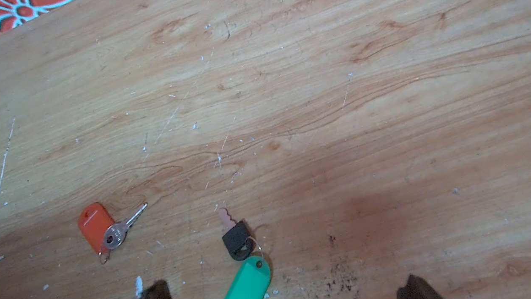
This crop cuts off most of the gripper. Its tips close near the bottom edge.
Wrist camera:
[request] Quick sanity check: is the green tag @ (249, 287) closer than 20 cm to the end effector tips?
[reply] yes
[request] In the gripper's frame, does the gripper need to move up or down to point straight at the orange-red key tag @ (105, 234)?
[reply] down
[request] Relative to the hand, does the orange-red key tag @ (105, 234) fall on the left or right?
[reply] left
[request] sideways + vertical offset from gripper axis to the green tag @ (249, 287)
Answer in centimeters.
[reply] left: 3 / down: 7
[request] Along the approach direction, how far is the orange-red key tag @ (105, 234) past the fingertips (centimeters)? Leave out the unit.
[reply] 10
